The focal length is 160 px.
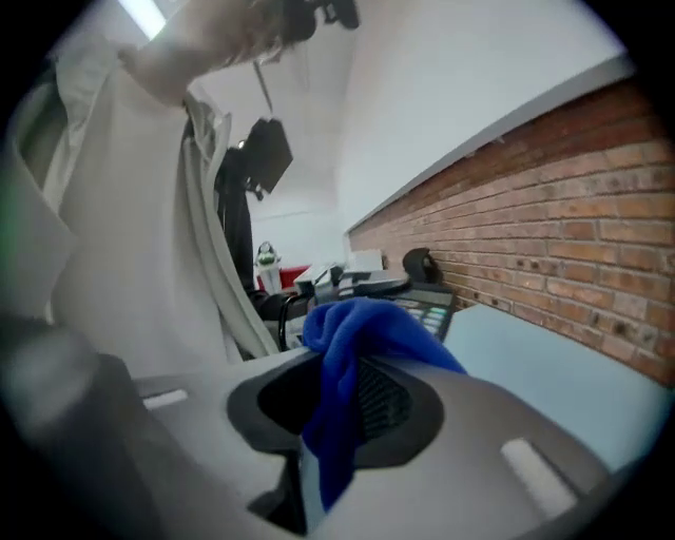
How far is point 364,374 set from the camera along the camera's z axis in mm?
85

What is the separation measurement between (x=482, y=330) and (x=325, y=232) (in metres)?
3.52

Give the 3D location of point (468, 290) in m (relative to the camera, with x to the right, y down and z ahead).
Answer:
(0.664, 0.105, 0.675)

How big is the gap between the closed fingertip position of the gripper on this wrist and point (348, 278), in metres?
0.15

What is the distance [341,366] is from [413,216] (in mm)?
1217

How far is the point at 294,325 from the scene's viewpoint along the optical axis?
0.803 ft

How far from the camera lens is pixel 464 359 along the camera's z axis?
34.7cm

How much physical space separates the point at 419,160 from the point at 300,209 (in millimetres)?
3371

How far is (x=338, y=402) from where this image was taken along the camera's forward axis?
8.5 centimetres

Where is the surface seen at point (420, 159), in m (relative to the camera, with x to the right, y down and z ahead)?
(0.427, -0.569, 0.678)

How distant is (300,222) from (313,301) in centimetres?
372.9

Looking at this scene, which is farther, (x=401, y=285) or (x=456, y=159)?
(x=456, y=159)

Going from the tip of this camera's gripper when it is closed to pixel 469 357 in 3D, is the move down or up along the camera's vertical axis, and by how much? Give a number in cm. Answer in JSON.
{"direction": "down", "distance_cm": 19.6}

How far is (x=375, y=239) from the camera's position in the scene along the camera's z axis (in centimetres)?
196.4

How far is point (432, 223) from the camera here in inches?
34.93

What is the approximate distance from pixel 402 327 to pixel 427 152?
0.88m

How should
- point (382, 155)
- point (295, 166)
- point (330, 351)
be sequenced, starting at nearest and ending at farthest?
1. point (330, 351)
2. point (382, 155)
3. point (295, 166)

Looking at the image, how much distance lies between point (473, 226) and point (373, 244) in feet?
4.84

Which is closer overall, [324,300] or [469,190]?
[324,300]

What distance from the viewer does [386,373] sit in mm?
68

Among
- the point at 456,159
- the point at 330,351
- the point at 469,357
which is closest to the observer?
the point at 330,351

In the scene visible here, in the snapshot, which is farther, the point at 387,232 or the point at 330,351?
the point at 387,232

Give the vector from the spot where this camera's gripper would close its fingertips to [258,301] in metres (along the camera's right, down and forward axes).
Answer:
(-0.146, 0.008, 0.185)

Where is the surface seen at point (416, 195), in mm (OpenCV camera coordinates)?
(547, -517, 992)

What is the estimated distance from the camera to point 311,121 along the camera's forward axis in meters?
1.98

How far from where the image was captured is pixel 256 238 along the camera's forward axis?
12.316 feet

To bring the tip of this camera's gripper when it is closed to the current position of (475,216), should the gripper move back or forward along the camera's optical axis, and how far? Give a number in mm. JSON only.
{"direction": "forward", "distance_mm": 470}
